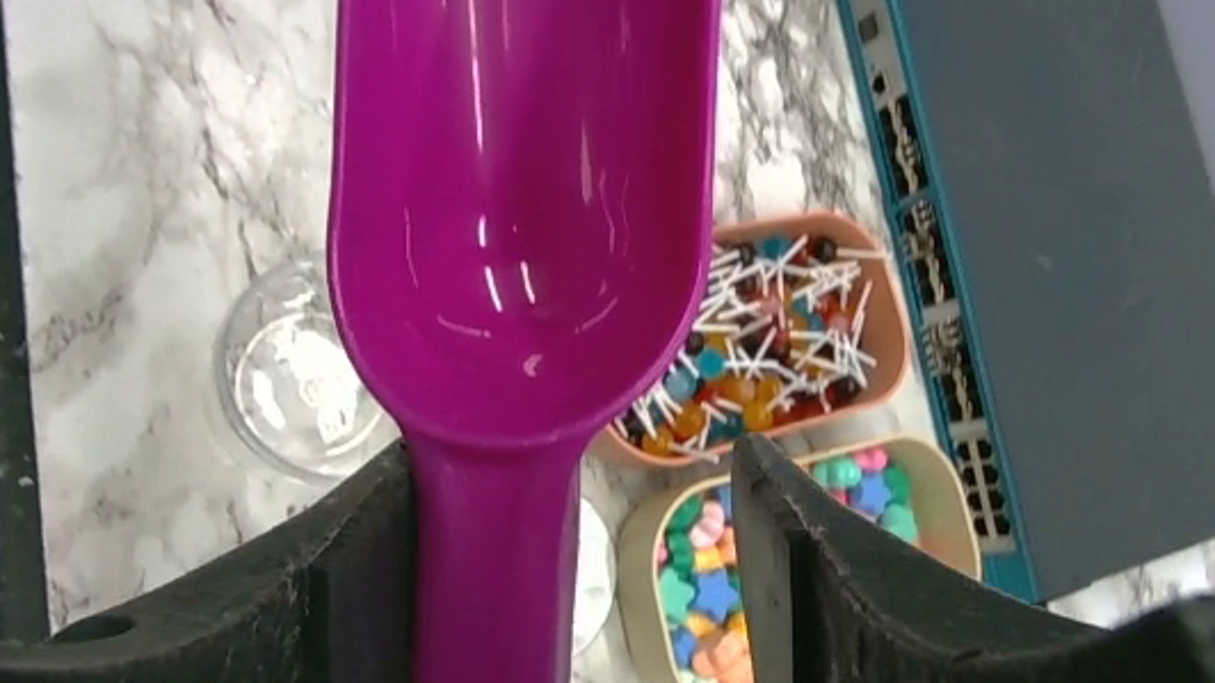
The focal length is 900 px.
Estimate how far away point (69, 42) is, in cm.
34.5
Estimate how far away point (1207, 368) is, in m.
0.590
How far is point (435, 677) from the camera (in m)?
0.121
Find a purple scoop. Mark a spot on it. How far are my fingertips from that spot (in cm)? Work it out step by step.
Where the fingertips would meet: pixel (590, 455), depth ≈ 14.9 cm
Purple scoop: pixel (524, 67), depth ≈ 14.5 cm
Ahead = object depth - fingertip depth = 14.5 - 14.9 = -0.4 cm
Right of the fingertips ≈ -1.1 cm
Down from the fingertips ≈ -6.3 cm
Total distance = √(ahead² + right² + down²) = √((-0.4)² + (-1.1)² + (-6.3)²) = 6.4 cm
